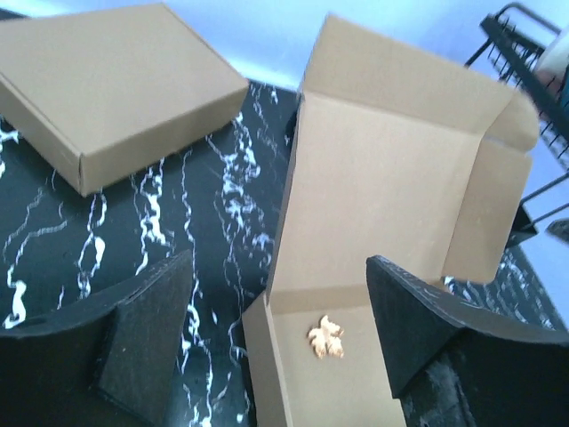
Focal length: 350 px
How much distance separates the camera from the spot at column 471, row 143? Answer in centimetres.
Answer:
Close to 39.8 cm.
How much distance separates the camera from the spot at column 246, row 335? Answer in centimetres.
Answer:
Close to 35.1 cm.
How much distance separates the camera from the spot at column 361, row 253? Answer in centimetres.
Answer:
Close to 36.7 cm.
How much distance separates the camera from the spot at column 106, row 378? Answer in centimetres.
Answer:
Close to 7.8 cm.
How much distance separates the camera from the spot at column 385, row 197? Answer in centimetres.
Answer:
Close to 36.0 cm.
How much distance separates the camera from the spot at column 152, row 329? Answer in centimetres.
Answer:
Close to 10.6 cm.
